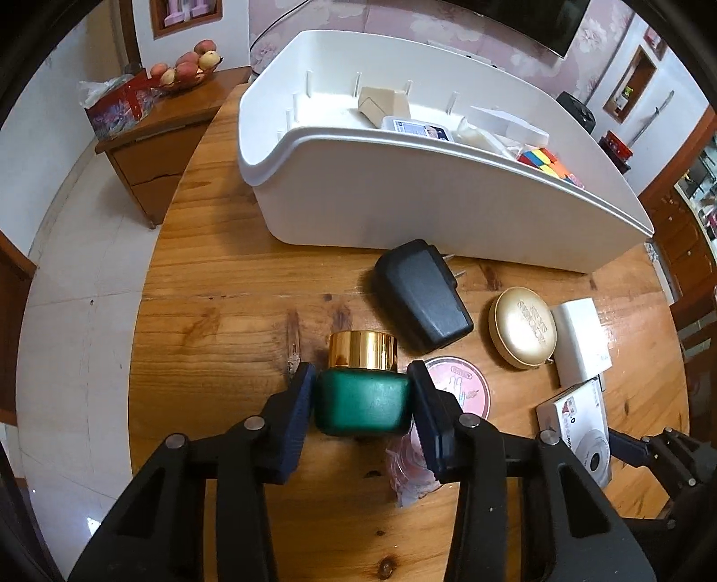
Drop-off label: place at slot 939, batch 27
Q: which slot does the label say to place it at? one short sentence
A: The label says to place it at slot 939.
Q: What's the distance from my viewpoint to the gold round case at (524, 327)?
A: 14.1 centimetres.
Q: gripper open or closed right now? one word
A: Closed
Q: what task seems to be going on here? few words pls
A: Picking up a green jar
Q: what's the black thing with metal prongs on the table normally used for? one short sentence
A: It plugs into a wall outlet to power or charge a device.
